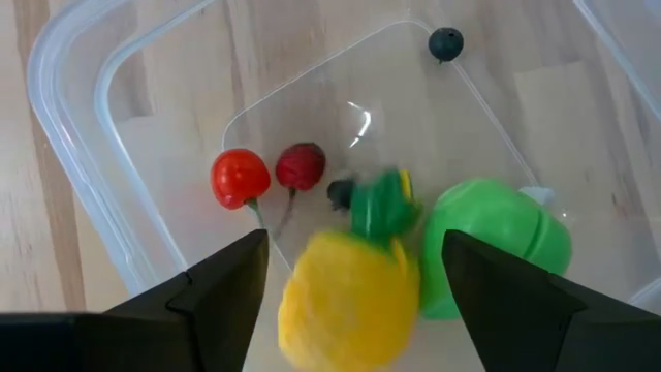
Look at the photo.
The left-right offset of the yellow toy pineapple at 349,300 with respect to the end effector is 0.2 inches left.
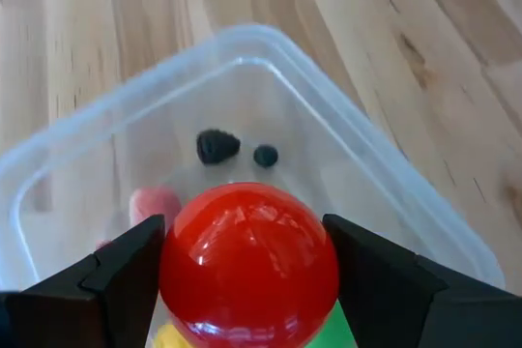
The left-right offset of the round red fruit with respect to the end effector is 0.1 inches left.
